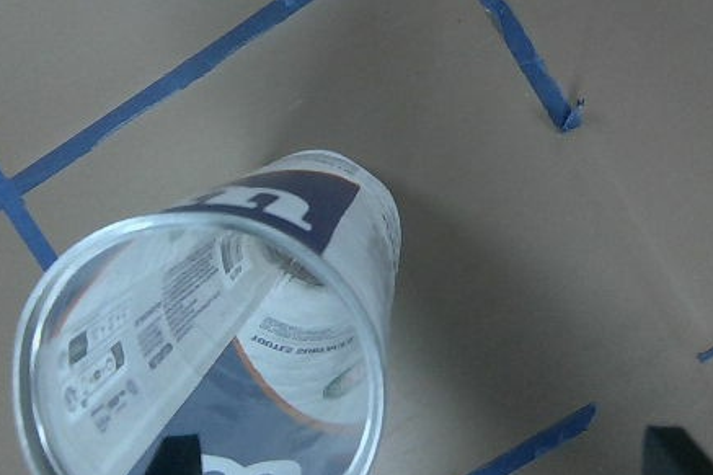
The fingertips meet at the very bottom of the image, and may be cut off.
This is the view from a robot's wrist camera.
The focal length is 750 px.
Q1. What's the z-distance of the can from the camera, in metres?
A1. 0.261

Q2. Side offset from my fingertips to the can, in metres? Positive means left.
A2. +0.060

